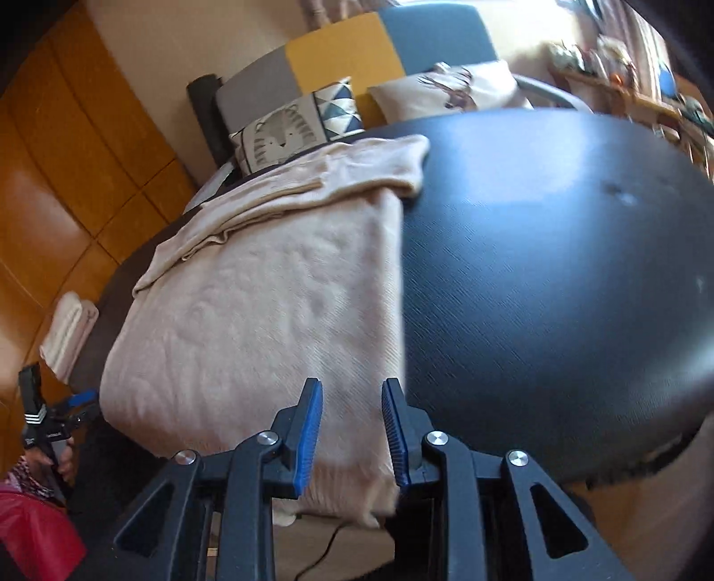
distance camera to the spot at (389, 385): 10.9 cm
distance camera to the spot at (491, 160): 25.9 cm
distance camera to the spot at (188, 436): 17.3 cm
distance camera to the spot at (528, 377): 12.4 cm
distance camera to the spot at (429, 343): 16.1 cm
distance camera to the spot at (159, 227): 110.4 cm
